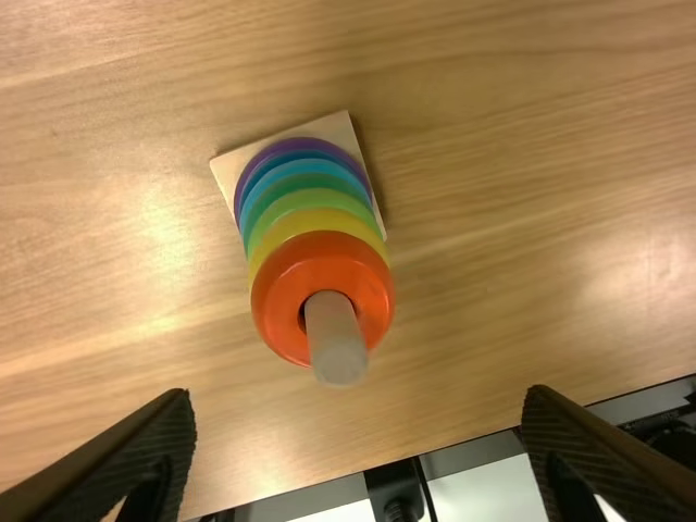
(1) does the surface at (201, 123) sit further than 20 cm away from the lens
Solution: Yes.
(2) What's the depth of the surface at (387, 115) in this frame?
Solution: About 26.3 cm.
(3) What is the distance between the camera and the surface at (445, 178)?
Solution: About 28.3 cm.
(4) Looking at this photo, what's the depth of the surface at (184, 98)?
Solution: About 24.2 cm.
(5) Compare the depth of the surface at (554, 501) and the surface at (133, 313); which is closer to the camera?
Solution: The surface at (554, 501).
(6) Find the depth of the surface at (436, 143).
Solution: About 27.3 cm.
